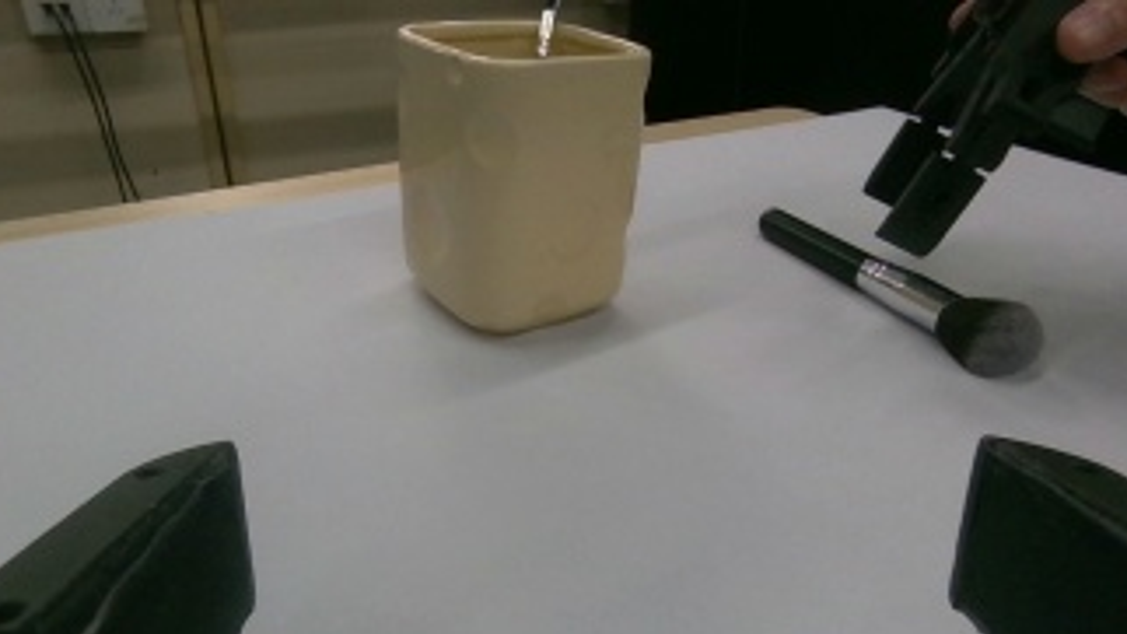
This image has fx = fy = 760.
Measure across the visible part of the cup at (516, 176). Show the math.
Real size ≈ 9.6 cm
Endpoints: (400, 176), (635, 176)
Size in pixels = 635 − 400 = 235 px
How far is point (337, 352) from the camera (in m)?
0.307
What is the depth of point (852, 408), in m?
0.292
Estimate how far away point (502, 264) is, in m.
0.297
